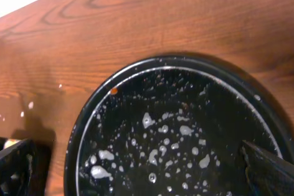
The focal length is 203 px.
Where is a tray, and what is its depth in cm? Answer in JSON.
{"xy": [229, 121], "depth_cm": 27.8}
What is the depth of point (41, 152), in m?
0.452
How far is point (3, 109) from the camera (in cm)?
59.1
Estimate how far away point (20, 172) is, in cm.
8.4
